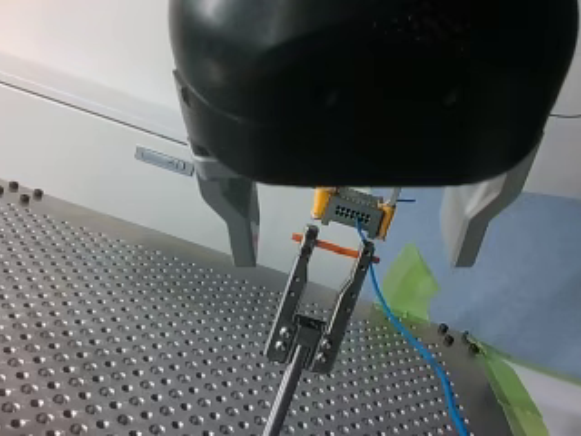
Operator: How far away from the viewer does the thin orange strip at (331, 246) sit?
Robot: About 0.238 meters.
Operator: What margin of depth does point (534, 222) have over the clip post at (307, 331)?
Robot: 0.775 meters, approximately.
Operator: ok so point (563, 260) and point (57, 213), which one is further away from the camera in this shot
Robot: Point (563, 260) is deeper.
